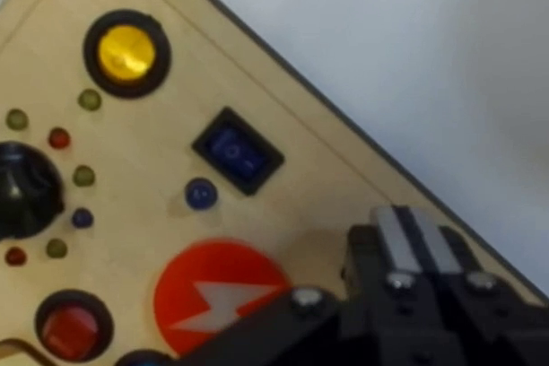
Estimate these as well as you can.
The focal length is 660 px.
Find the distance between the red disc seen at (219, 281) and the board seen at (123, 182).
They're about 37 millimeters apart.
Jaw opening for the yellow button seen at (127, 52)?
15 millimeters or so.
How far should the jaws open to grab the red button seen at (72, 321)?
It measures about 16 millimeters.
